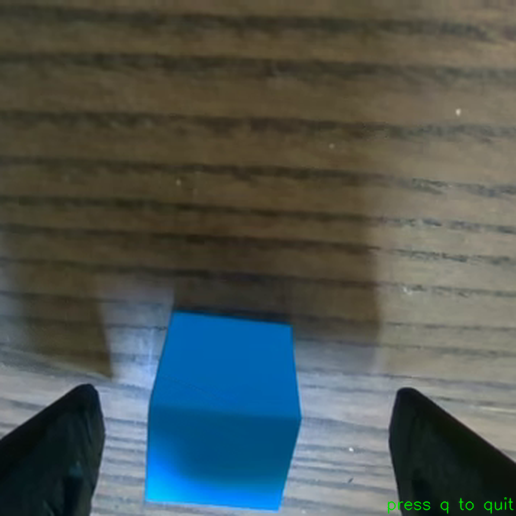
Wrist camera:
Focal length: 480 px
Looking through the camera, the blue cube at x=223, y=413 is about 0.08 metres away.
